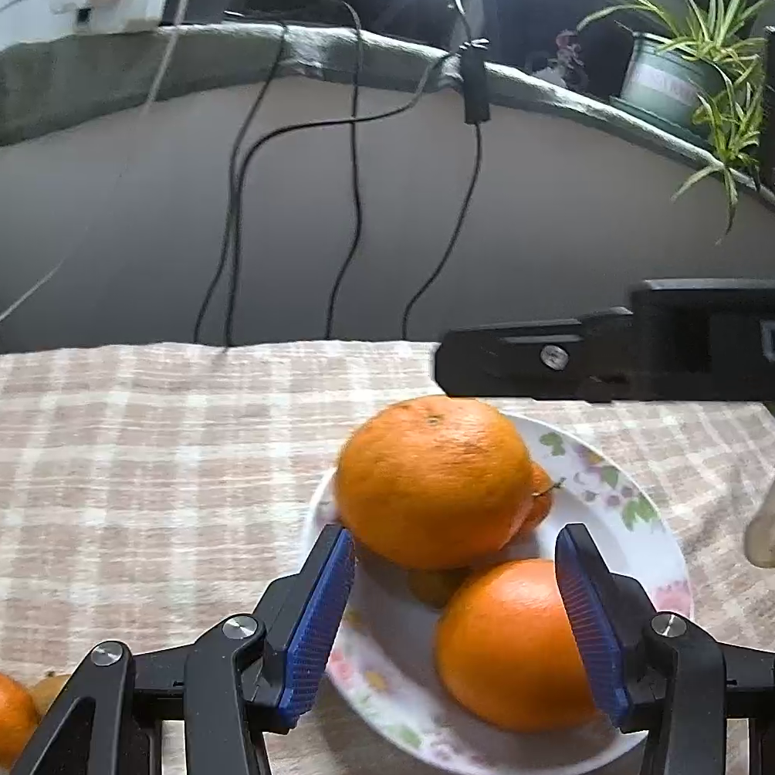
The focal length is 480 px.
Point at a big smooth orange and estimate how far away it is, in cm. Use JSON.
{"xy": [434, 479], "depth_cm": 15.1}
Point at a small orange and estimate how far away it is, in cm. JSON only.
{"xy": [506, 654], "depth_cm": 13.2}
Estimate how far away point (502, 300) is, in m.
0.49
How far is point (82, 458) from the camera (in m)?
0.19
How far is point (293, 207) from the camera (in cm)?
35.7
